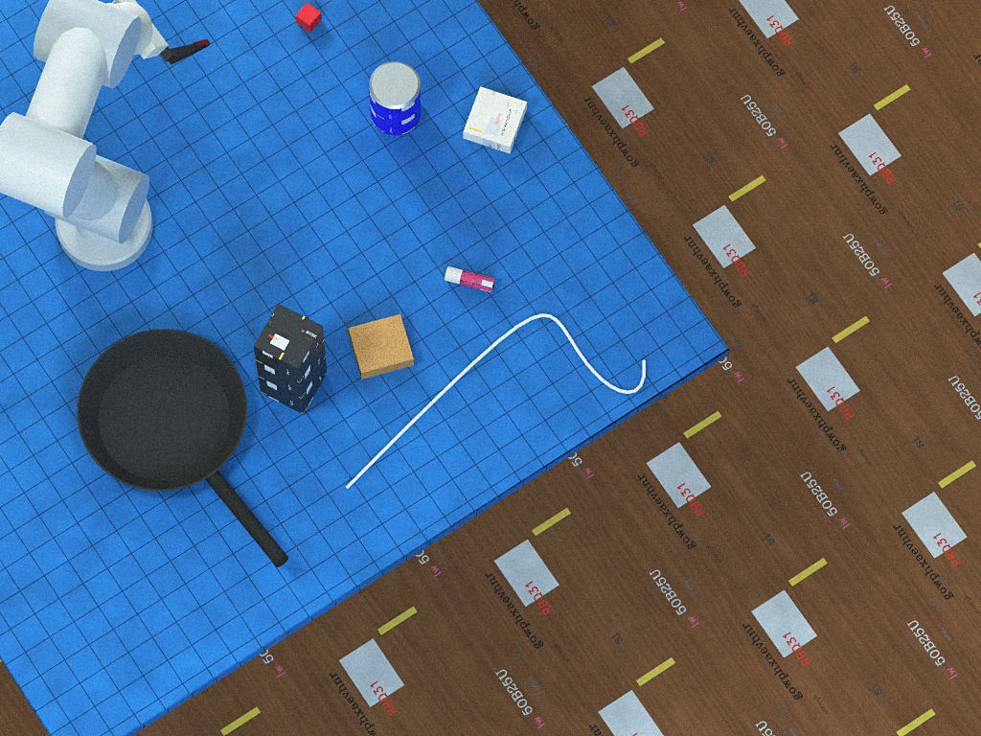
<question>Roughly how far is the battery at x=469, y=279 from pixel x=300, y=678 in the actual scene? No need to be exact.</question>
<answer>In the real scene, the battery at x=469, y=279 and pixel x=300, y=678 are separated by 1.0 m, point to point.</answer>
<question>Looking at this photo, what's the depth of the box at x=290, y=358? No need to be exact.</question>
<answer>As far as I can tell, the box at x=290, y=358 is 4.9 m from the camera.</answer>
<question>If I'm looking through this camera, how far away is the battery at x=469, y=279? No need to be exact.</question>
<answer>The battery at x=469, y=279 has a depth from the camera of 5.2 m.</answer>
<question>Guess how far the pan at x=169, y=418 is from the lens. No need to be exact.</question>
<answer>From the viewpoint of this photo, the pan at x=169, y=418 is 5.1 m away.</answer>
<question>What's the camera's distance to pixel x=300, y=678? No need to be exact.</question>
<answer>In camera coordinates, pixel x=300, y=678 has a depth of 5.9 m.</answer>
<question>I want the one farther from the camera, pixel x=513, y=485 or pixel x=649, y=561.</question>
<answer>Seen from the camera, of pixel x=513, y=485 and pixel x=649, y=561 the further one is pixel x=649, y=561.</answer>
